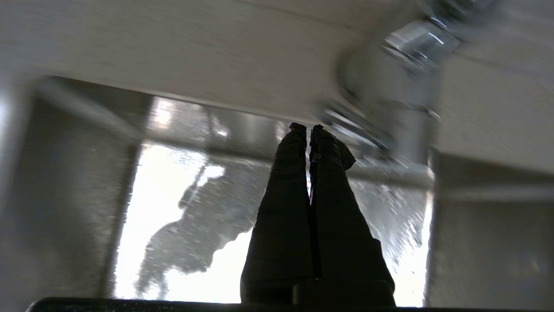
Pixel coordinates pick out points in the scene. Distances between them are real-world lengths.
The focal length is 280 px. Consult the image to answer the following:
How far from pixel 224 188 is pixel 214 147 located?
0.063 metres

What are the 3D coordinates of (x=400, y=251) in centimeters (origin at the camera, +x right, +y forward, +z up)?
(19.2, 44.4, -14.0)

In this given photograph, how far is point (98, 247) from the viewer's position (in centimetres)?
35.1

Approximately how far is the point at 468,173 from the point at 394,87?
23.0 cm

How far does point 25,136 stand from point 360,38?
27.1 centimetres

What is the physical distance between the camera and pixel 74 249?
1.010 feet

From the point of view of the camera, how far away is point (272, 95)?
0.751 ft

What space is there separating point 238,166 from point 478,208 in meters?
0.337

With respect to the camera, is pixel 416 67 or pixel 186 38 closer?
pixel 416 67

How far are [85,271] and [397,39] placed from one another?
0.393 m

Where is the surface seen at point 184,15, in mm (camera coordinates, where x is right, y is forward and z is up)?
(-73, 222, 114)

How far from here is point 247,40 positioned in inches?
8.92

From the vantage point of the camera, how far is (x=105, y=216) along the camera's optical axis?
0.355 meters

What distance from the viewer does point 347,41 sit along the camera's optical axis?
0.766 ft

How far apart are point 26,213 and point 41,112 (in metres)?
0.084

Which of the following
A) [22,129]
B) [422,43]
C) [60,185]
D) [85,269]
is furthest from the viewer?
[85,269]

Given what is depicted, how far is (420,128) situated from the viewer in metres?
0.158

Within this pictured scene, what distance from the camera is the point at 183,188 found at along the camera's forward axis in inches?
15.94

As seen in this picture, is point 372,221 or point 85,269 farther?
point 372,221

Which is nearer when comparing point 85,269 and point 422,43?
point 422,43

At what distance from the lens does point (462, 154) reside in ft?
0.837

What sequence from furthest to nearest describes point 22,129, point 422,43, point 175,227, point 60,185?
point 175,227 → point 60,185 → point 22,129 → point 422,43

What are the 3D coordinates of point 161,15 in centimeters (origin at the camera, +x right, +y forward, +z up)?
(-9.0, 22.0, 11.4)
